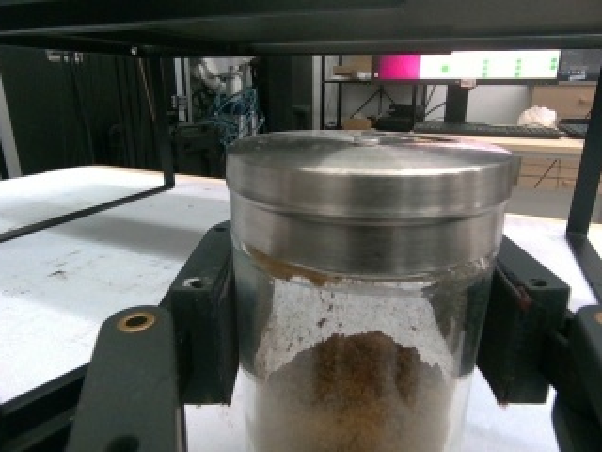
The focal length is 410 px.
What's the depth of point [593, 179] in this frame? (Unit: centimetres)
29.3 centimetres
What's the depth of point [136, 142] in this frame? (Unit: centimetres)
191.1 centimetres
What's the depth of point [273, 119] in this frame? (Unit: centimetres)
242.4 centimetres
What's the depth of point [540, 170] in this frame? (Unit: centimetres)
183.2 centimetres
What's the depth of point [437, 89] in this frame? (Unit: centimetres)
302.1 centimetres
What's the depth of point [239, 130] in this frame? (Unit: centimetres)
230.3 centimetres
